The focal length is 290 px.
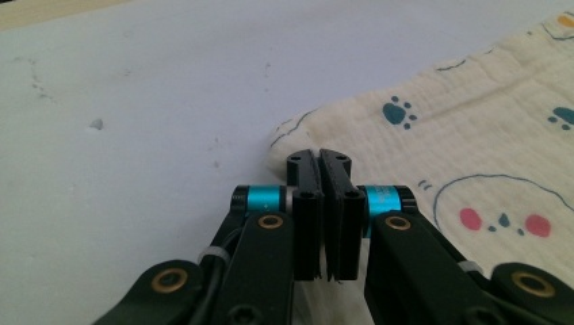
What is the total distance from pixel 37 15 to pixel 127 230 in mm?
160

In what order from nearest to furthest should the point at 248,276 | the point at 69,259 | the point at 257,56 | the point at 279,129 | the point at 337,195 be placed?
the point at 248,276 < the point at 337,195 < the point at 69,259 < the point at 279,129 < the point at 257,56

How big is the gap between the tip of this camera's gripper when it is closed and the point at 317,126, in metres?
0.027

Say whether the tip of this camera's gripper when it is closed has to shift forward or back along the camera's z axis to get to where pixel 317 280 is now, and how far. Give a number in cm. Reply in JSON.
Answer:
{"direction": "back", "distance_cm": 3.0}

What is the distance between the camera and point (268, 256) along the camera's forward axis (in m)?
0.059

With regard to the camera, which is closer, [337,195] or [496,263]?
[337,195]

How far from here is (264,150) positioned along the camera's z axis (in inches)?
4.87

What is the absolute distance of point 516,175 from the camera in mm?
122

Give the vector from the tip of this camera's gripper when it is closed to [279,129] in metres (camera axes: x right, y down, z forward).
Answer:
(-0.013, -0.022, 0.018)

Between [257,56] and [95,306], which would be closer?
[95,306]

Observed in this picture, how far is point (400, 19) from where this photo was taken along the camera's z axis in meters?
0.177

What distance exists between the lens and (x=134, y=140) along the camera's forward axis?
0.128m

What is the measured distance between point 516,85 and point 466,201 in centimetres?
8.0

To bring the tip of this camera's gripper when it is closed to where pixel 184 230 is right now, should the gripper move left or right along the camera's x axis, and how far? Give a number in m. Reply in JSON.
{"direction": "left", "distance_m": 0.047}

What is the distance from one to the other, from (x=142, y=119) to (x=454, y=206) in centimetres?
13.7

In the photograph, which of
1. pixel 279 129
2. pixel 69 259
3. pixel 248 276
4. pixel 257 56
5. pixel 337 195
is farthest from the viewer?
pixel 257 56

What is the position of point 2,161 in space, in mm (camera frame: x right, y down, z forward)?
(-118, 0, 121)

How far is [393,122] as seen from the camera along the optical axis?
0.135m

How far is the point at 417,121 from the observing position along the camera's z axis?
136 millimetres

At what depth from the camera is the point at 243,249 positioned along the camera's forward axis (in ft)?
0.200

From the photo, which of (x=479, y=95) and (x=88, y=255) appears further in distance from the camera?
(x=479, y=95)

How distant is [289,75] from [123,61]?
3.44 inches

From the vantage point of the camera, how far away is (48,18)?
174mm

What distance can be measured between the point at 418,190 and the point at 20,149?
0.167m

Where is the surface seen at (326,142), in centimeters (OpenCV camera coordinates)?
(1.6, -0.8, 12.1)

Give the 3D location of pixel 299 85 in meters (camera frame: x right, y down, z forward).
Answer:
(0.006, -0.038, 0.146)

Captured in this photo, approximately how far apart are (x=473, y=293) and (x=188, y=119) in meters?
0.121
